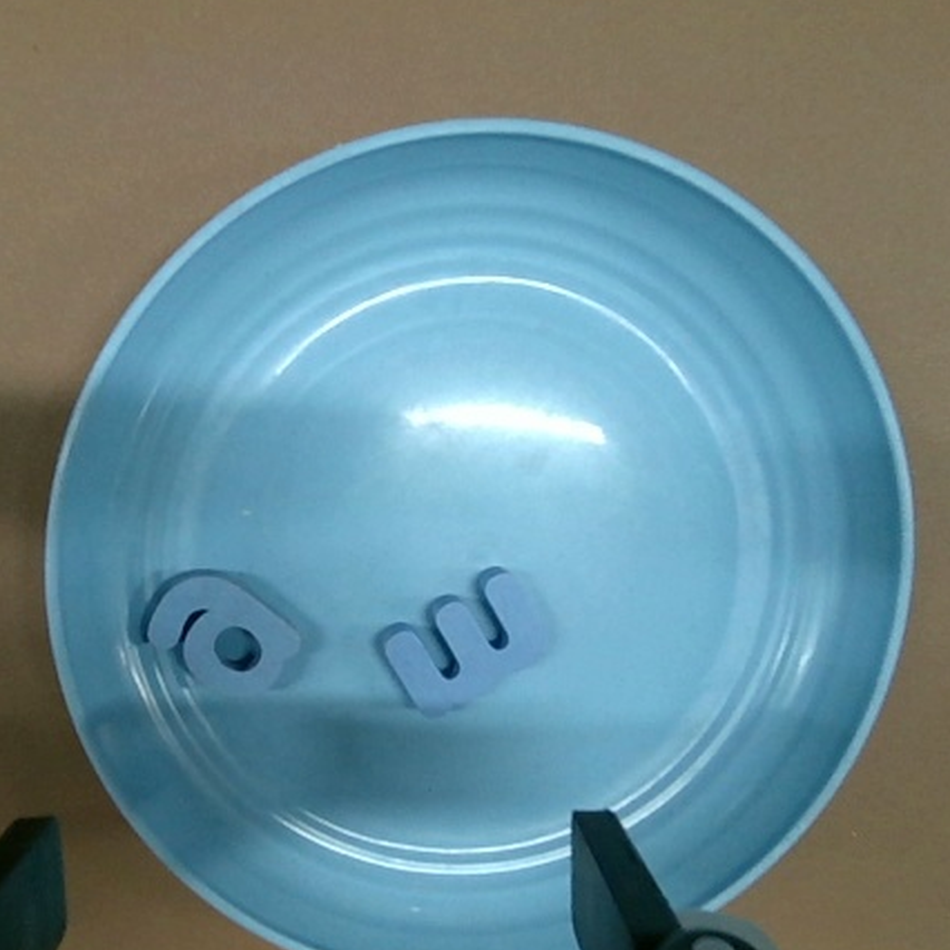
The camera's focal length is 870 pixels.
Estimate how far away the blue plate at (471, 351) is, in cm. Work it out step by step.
Physical size ≈ 19.6 cm
Edge pixels: (82, 732), (875, 365)
Size in pixels = √((875 − 82)² + (732 − 365)²) = 874 px
Depth = focal length × physical size ÷ size in pixels = 870 × 19.6 ÷ 874 = 19.5 cm
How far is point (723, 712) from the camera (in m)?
0.218
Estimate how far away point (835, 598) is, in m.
0.209
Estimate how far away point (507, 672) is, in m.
0.211
